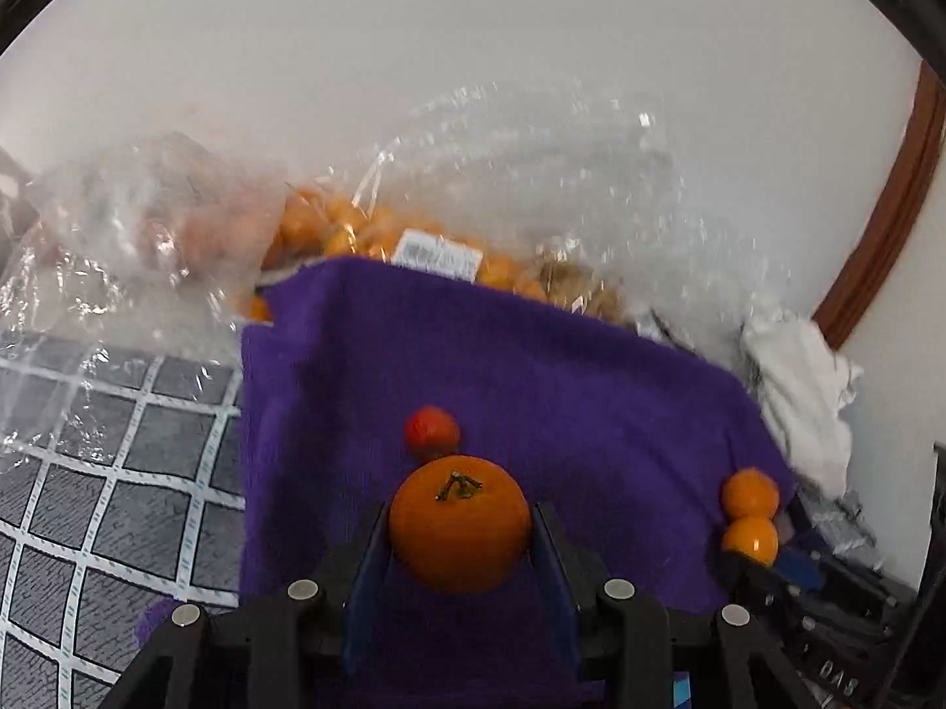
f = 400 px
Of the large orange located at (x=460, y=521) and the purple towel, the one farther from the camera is the purple towel.
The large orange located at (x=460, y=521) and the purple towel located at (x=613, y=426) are 6 in apart.
